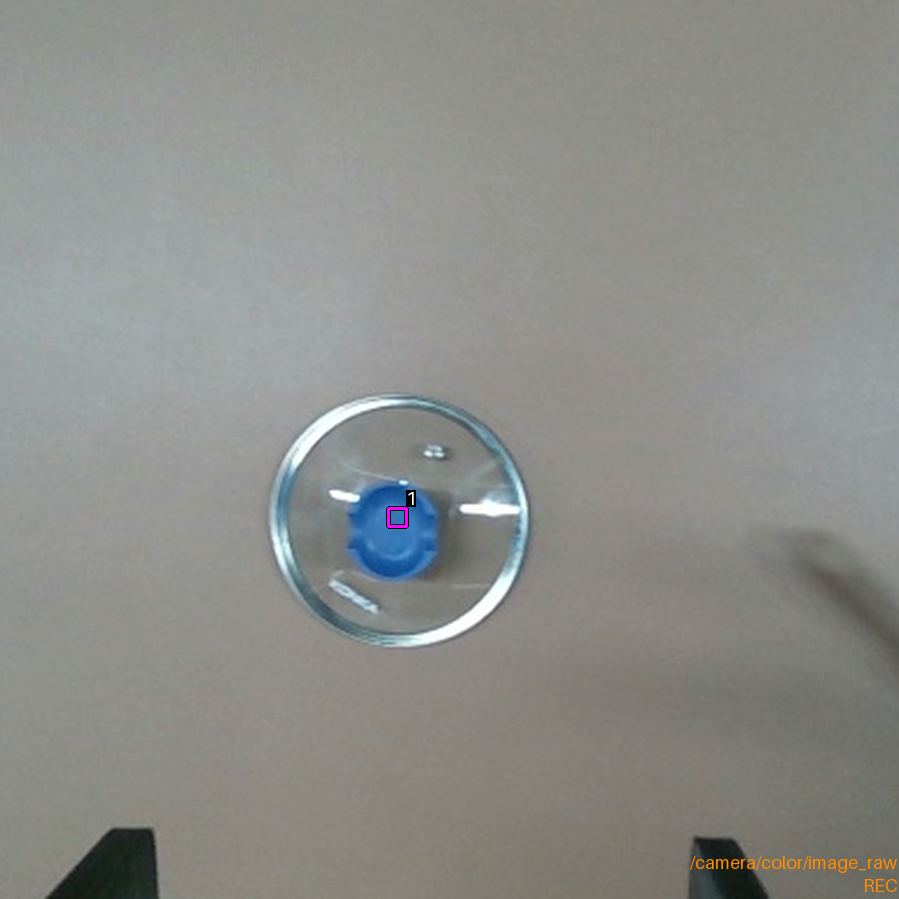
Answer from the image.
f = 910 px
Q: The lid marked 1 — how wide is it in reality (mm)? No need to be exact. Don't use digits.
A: One hundred seventy-three millimetres.
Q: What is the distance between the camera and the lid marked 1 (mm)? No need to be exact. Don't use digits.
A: Five hundred sixty-six millimetres.
